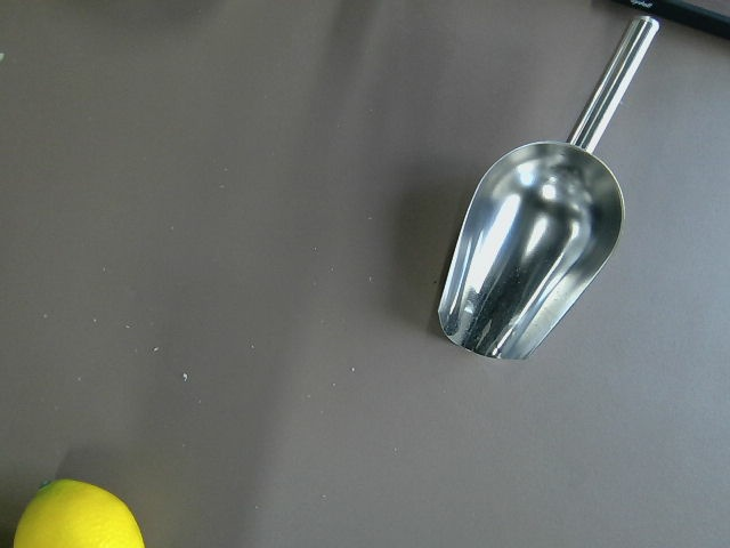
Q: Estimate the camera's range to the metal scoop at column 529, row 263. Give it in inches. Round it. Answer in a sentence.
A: In this image, the depth of the metal scoop at column 529, row 263 is roughly 14 in.
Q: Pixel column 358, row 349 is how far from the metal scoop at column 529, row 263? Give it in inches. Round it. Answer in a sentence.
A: The 3D distance between the metal scoop at column 529, row 263 and pixel column 358, row 349 comes to 5 in.
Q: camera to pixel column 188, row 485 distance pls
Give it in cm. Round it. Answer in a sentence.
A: Pixel column 188, row 485 appears at a camera distance of 35 cm.
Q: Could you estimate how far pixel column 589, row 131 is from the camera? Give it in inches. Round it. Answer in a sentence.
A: The z-distance from the camera to pixel column 589, row 131 is 13 in.
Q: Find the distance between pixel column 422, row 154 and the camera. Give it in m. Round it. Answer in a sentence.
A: The distance between the lens and pixel column 422, row 154 is 0.37 m.
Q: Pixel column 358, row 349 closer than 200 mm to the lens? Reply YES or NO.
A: NO
